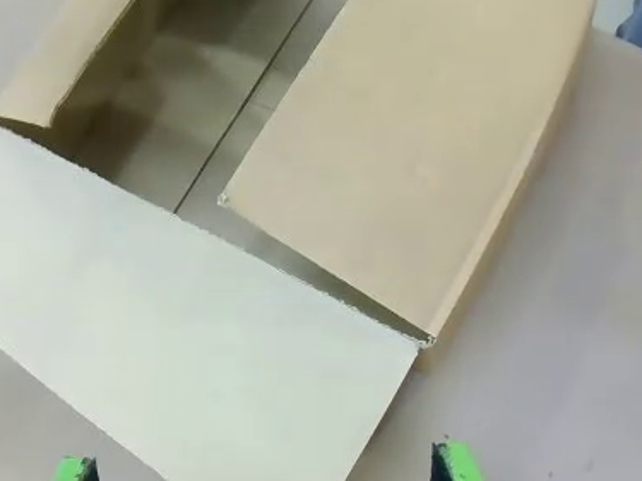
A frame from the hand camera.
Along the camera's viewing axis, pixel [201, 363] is 32 cm out.
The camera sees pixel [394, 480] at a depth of 37 cm.
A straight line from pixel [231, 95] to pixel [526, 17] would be 25 cm long.
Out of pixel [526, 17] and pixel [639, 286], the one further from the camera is pixel [639, 286].
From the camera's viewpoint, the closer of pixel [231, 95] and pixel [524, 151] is pixel [524, 151].
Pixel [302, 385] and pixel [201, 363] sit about 6 cm from each other.
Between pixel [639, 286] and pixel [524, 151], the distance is 15 cm.
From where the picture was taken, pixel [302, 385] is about 31 cm away.
